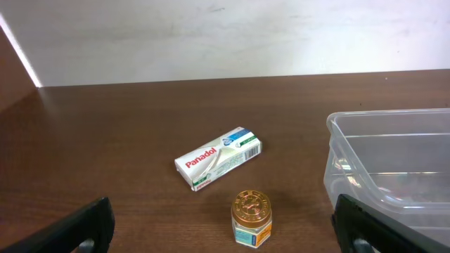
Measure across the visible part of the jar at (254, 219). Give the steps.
True span ≈ 3.8 cm
Edges: (232, 219), (271, 219)
Span in pixels = 271 − 232 = 39 px
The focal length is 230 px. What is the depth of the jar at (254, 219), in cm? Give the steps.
Distance = focal length × true span / span in pixels = 230 × 3.8 / 39 = 22.4 cm
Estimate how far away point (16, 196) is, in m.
0.319
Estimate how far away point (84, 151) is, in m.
0.394
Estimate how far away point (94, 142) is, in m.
0.416
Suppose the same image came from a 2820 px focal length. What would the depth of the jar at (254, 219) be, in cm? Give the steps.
Distance = focal length × true span / span in pixels = 2820 × 3.8 / 39 = 274.8 cm
